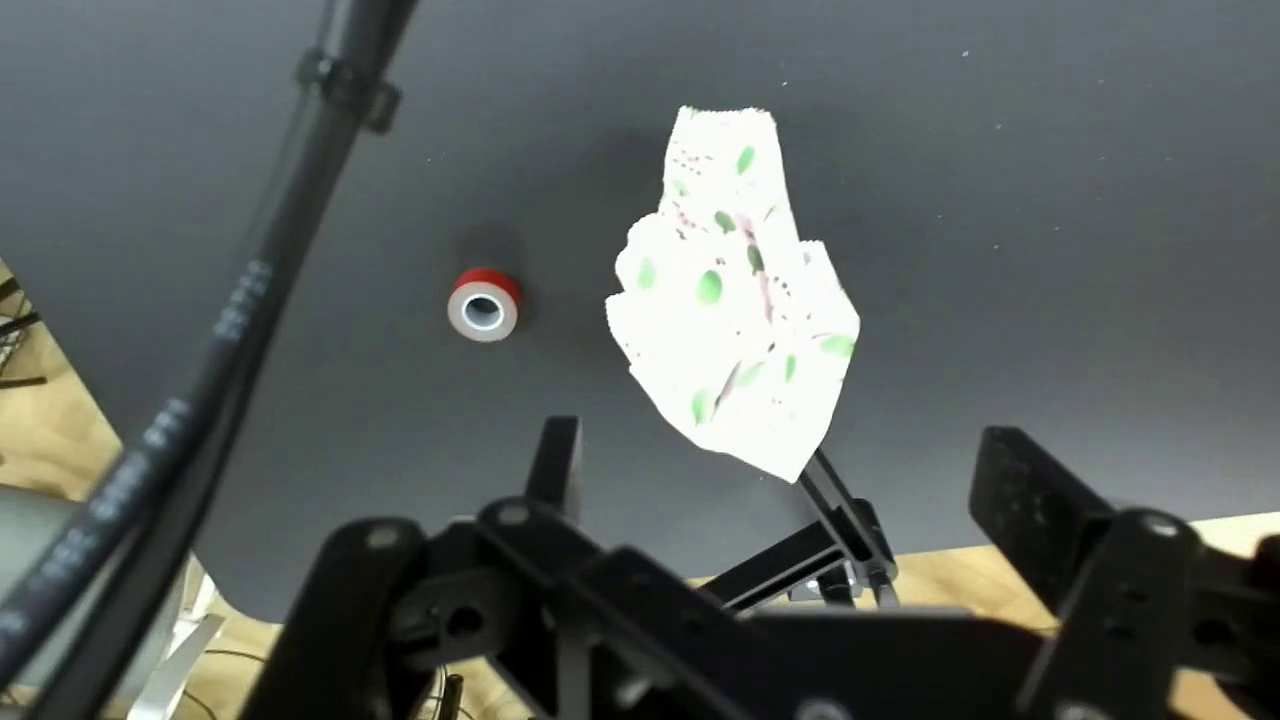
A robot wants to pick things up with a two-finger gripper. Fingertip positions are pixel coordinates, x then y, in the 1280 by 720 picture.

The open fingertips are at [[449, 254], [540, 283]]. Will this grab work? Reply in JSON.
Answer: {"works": false, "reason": "slips"}

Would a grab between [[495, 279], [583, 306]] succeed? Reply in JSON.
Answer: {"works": false, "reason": "finger_hits_object"}

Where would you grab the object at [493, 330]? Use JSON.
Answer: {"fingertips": [[440, 287], [530, 314]]}

